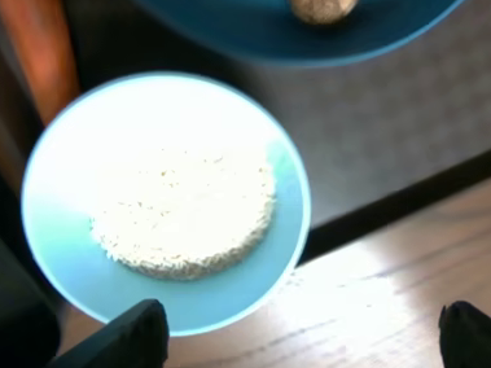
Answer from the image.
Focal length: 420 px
What distance lies between the carrot and the tips of the gripper (meters)?
0.175 metres.

Give the straight-line distance between the blue plate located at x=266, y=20 and the tool tip. Report lengths in meters.
0.157 metres.

What side-to-side motion aligns the claw with the white bowl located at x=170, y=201 (meters)?
0.070 metres left.

So is the brown serving tray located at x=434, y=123 left of the fingers, or right of them?
Right.

Forward distance along the approach axis, fingertips to the brown serving tray (meters)?
0.164 metres.

